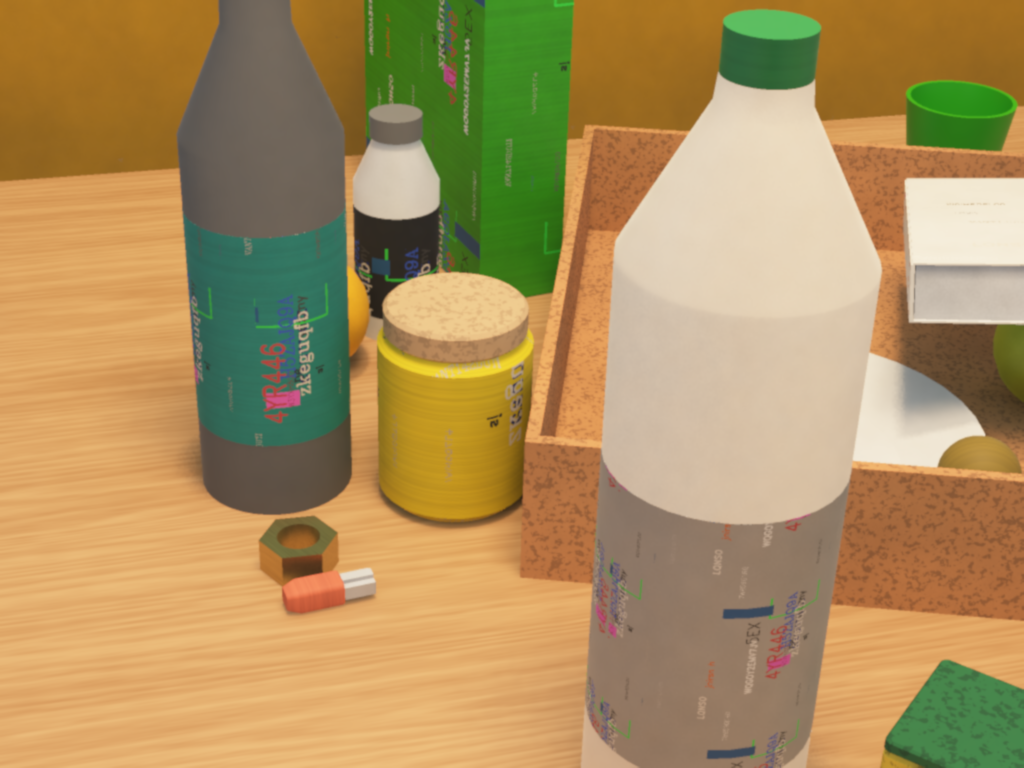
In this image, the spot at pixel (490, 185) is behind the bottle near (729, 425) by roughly 453 mm.
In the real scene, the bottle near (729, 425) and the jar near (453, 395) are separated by 263 mm, point to point.
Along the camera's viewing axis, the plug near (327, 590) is 751 mm out.
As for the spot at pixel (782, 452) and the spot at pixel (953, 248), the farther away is the spot at pixel (953, 248).
